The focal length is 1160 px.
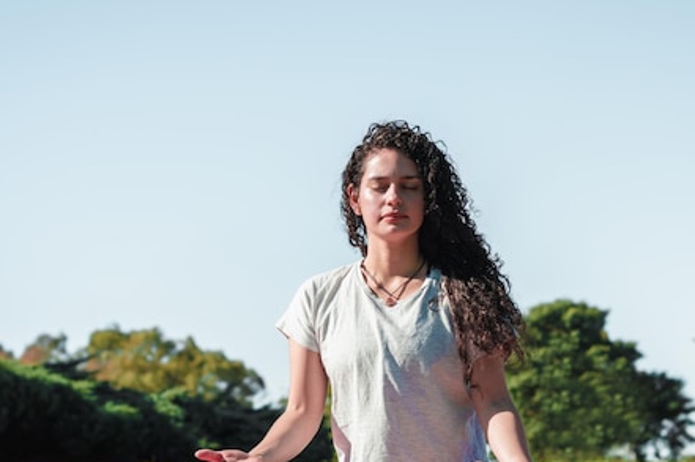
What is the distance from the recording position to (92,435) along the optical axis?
72.8 feet

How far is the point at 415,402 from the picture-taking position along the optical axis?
4.91 m

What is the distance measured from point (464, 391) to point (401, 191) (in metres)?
0.92

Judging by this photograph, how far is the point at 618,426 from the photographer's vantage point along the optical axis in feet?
144

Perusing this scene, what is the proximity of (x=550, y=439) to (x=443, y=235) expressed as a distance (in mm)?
39487

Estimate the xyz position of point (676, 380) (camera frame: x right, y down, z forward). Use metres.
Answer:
(15.16, 6.89, 53.01)

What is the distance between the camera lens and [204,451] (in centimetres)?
439

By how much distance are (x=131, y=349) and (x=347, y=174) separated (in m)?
51.3

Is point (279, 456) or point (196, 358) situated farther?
point (196, 358)

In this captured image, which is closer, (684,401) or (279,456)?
(279,456)

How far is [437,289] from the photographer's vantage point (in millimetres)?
5122

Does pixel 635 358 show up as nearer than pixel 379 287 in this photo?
No

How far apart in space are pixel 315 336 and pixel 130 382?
4263 cm

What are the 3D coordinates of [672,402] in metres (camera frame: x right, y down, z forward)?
(14.73, 7.79, 52.22)

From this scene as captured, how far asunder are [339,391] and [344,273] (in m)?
0.57

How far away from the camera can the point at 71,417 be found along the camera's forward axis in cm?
2218

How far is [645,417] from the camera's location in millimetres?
48239

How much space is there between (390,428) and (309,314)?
0.66 metres

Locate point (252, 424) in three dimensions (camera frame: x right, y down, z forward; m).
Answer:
(-2.05, 4.20, 25.23)

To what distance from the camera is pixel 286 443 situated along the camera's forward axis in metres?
4.99

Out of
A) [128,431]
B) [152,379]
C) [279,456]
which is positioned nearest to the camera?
[279,456]

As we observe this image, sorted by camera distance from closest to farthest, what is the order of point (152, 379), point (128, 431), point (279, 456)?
point (279, 456) < point (128, 431) < point (152, 379)

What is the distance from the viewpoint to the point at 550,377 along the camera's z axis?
44006 mm
